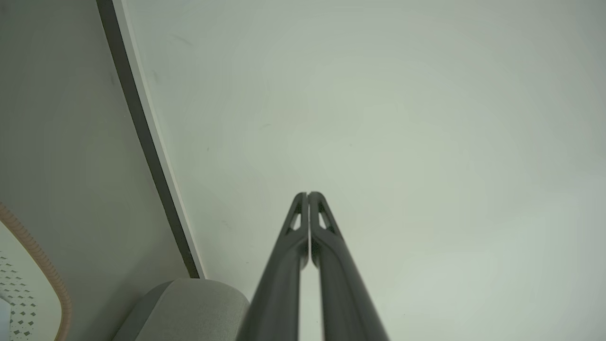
<question>What depth would a depth sensor at the camera report for the spot at (x=184, y=66) (meters)?</question>
<answer>0.563 meters</answer>
<question>What's the depth of the spot at (x=432, y=145) in this frame (meters)?</question>
<answer>0.641 meters</answer>
<question>Tell me the depth offset from the spot at (x=45, y=157) to the spot at (x=359, y=103). Measure in meters.</question>
<answer>0.182 meters</answer>
<question>nearer the camera? the spot at (x=55, y=156) or the spot at (x=270, y=127)</question>
<answer>The spot at (x=55, y=156)</answer>
<question>distance camera the spot at (x=310, y=22)
Measure in meters.</question>
<answer>0.511 meters</answer>
<question>Calculate the distance from the spot at (x=432, y=145) to the spot at (x=45, y=157). Measure in meters.</question>
<answer>0.886 meters</answer>
